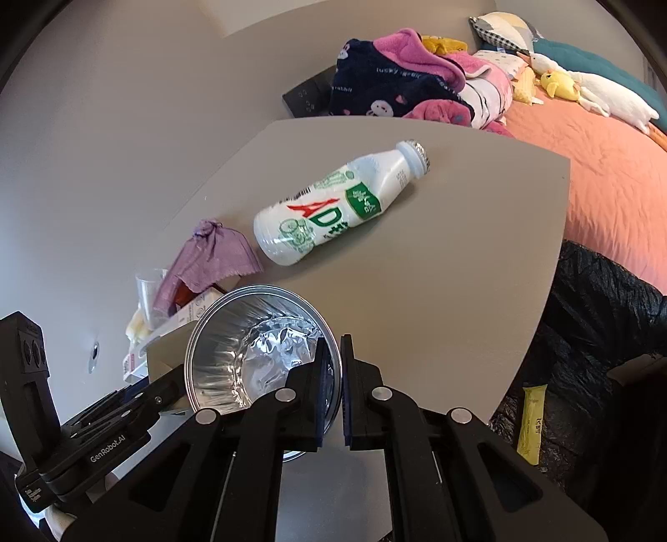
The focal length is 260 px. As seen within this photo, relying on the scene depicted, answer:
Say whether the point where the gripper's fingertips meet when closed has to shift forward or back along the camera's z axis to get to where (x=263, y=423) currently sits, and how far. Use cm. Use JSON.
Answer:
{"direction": "back", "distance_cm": 6.6}

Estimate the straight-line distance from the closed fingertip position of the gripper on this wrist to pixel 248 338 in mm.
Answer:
50

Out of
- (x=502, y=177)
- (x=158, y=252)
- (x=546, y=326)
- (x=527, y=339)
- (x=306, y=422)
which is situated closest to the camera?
(x=306, y=422)

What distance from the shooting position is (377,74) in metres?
0.34

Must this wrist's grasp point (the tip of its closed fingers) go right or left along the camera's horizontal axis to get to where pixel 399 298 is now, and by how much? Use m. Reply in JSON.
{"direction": "right", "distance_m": 0.039}

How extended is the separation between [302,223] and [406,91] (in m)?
0.36

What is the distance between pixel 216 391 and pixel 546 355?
0.43 m

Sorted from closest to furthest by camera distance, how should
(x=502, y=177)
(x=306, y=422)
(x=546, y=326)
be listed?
(x=306, y=422) < (x=502, y=177) < (x=546, y=326)

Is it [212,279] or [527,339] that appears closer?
[527,339]

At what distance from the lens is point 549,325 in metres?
0.28

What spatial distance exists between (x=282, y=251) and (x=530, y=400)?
1.341ft

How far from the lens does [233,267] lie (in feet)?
0.63

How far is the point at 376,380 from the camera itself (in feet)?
0.28

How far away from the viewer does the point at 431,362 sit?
0.13 meters

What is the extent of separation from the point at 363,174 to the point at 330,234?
0.181 feet

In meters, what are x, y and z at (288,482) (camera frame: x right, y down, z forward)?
(-0.028, 0.124, 0.119)

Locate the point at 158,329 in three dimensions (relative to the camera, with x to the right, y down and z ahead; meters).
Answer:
(-0.165, 0.046, 0.196)

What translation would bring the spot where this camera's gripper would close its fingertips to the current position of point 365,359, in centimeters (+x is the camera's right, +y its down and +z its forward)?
(1.7, 1.0, 1.5)

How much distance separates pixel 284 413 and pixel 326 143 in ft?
1.01

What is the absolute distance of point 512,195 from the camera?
0.15 metres

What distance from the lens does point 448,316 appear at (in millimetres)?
137

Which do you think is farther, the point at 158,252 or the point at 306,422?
the point at 158,252

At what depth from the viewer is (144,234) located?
13.78 inches

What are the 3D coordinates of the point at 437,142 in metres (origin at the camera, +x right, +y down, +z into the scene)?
(0.103, -0.138, 0.215)

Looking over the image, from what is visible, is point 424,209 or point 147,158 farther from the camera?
point 147,158

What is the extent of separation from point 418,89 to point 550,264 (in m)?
0.37

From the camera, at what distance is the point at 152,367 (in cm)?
14.9
